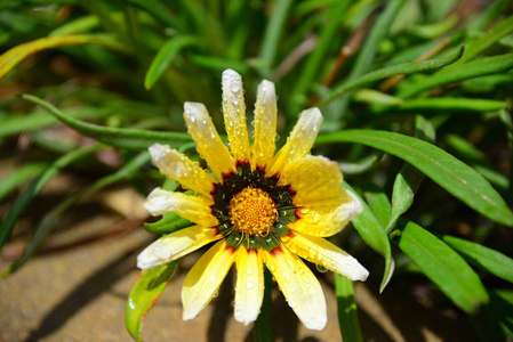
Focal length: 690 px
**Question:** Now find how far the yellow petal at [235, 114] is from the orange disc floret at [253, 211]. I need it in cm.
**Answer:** Approximately 2.8 cm.

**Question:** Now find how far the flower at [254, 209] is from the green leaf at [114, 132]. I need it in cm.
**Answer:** Approximately 4.6 cm.

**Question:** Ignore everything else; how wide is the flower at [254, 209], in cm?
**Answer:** Around 7.0 cm, I'd say.

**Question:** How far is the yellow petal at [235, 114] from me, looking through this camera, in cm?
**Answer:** 18.0 cm, roughly.

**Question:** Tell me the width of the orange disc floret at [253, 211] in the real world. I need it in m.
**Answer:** 0.014 m wide.

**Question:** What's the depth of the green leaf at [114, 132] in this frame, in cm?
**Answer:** Approximately 19.6 cm.

